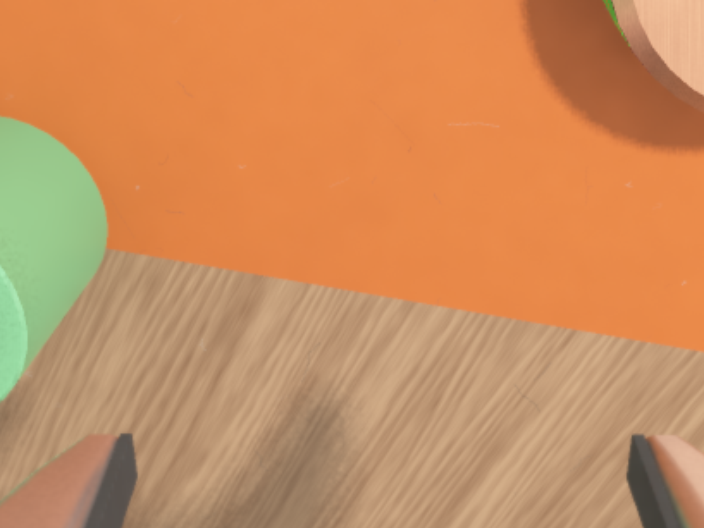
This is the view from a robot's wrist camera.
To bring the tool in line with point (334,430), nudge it left.
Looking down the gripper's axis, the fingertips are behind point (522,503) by 4.6 inches.
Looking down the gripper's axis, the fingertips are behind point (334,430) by 4.8 inches.
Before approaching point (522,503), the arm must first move 1.8 inches right and 4.7 inches down.
